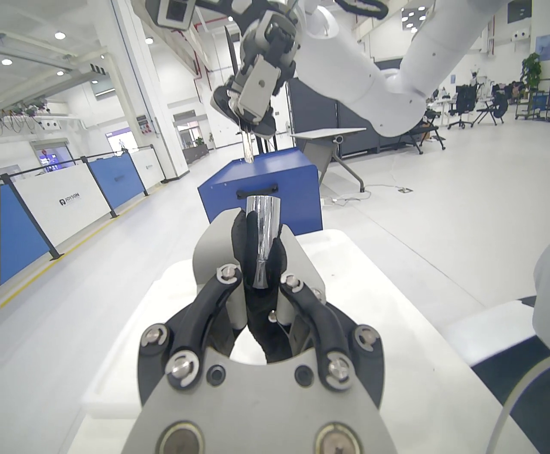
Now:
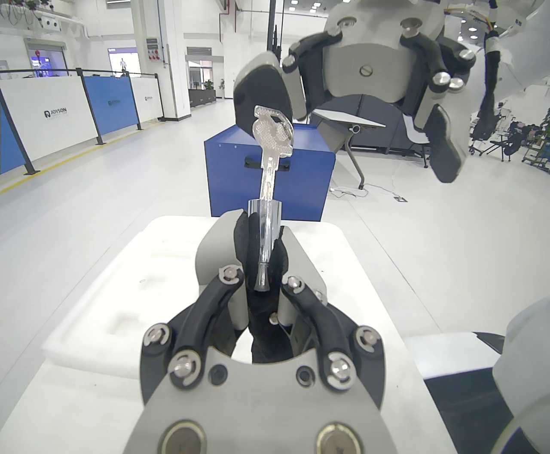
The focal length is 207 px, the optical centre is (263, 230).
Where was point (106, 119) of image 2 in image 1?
[115, 194]
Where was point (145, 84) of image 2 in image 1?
[144, 155]
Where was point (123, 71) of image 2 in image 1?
[123, 149]
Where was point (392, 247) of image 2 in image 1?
[411, 239]
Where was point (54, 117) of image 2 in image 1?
[69, 203]
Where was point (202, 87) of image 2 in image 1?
[194, 144]
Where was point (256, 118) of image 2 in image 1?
moved
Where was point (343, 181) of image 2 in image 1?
[343, 189]
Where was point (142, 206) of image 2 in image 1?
[160, 263]
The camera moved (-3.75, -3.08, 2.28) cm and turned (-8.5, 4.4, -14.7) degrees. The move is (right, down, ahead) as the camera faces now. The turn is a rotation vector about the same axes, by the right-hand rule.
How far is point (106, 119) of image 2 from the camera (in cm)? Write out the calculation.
Same point in image 1: (115, 194)
Lens distortion: too large to triangulate
Depth by eye ≈ 371.9 cm
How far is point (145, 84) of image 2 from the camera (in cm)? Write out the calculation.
Same point in image 1: (144, 155)
Lens distortion: too large to triangulate
Depth by eye ≈ 470.7 cm
